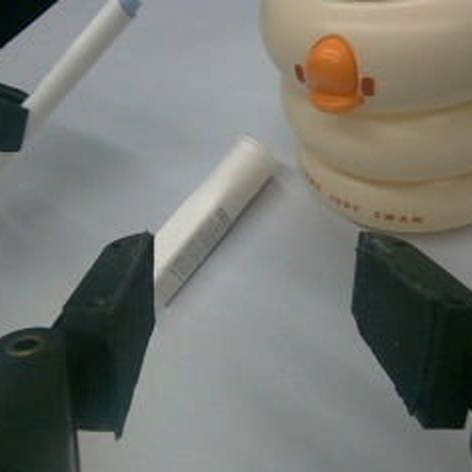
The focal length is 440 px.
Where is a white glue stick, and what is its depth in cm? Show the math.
Pixel: (195, 227)
Endpoints: (184, 203), (223, 235)
Span in the image = sqrt((223 - 184)^2 + (235 - 203)^2) = 50 px
Actual span: about 2.3 cm
Depth = focal length * actual span / span in the image = 440 * 2.3 / 50 = 20.2 cm
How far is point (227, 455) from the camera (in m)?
0.158
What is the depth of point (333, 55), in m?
0.118
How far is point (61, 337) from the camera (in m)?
0.069
